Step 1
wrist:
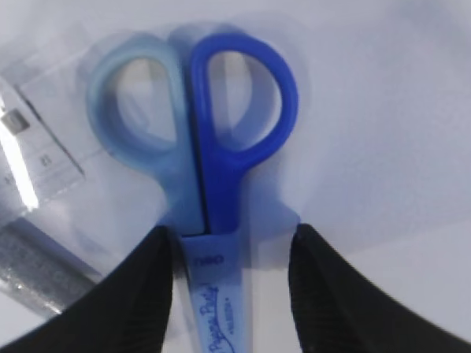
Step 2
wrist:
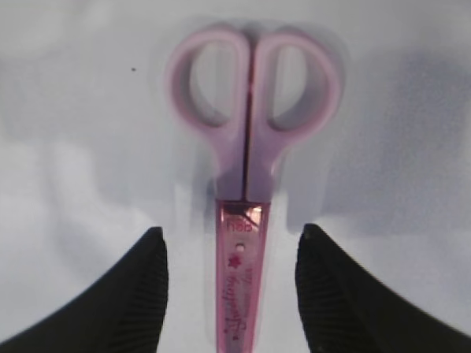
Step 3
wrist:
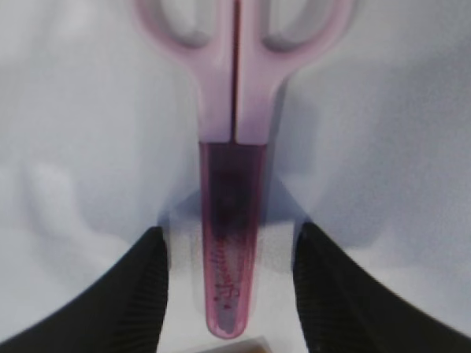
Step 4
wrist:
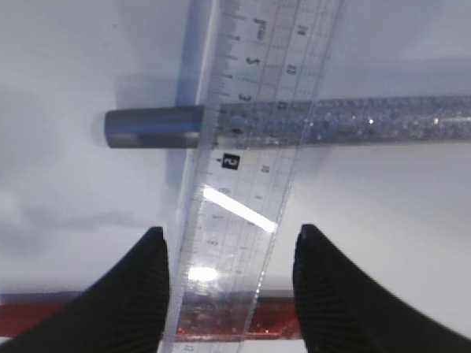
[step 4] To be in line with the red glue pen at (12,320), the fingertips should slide 3 inches to the left.
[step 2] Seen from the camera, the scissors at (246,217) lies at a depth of 5 inches.
